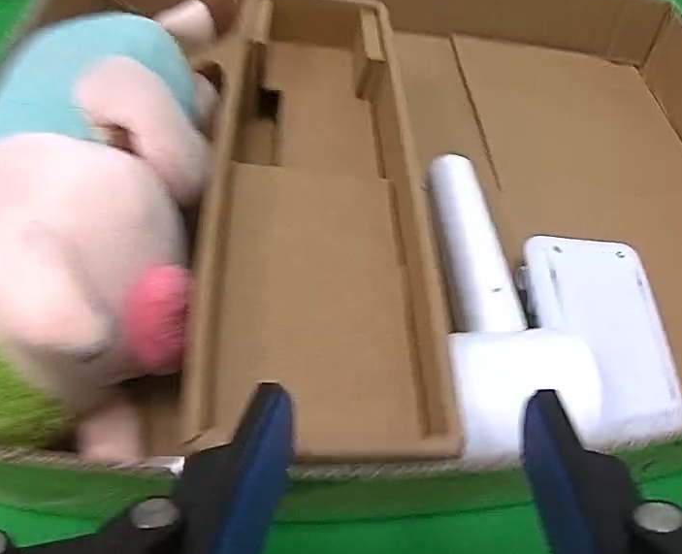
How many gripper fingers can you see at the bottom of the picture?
Two fingers
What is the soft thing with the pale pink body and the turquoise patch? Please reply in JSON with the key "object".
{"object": "plush toy"}
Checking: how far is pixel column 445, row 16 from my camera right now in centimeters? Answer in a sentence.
Pixel column 445, row 16 lies at roughly 40.3 cm from the camera.
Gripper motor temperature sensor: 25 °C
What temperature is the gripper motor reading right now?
The gripper motor is reading 25 °C.
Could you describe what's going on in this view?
The camera looks down into an open cardboard box resting on a bright green surface, with two dark gripper fingers at the bottom edge. Inside the box are a soft pink toy on the left, a brown cardboard tray in the middle and some white items on the right. The image is a little blurry.
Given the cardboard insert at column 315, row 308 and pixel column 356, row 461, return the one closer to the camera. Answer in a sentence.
In the depth comparison of the cardboard insert at column 315, row 308 and pixel column 356, row 461, the closer one is pixel column 356, row 461.
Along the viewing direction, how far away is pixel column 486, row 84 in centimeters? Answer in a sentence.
Pixel column 486, row 84 is at a depth of 38.3 cm.
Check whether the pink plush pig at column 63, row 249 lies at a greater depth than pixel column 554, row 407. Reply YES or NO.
YES
